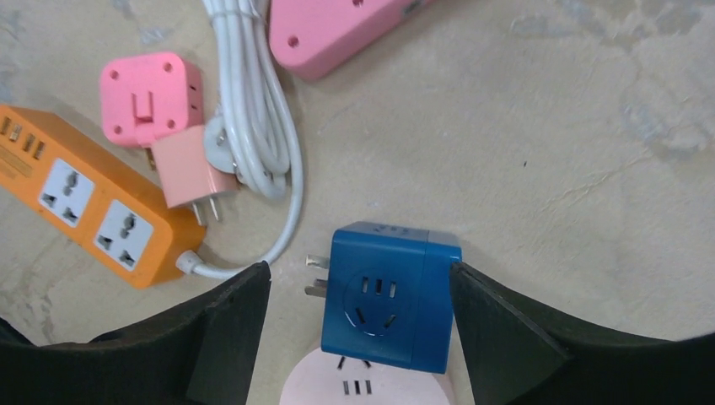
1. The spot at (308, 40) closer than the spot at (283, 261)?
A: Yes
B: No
A: Yes
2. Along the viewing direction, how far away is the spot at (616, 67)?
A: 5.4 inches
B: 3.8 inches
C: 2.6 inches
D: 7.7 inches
D: 7.7 inches
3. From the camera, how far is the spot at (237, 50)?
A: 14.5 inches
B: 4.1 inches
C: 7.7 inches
C: 7.7 inches
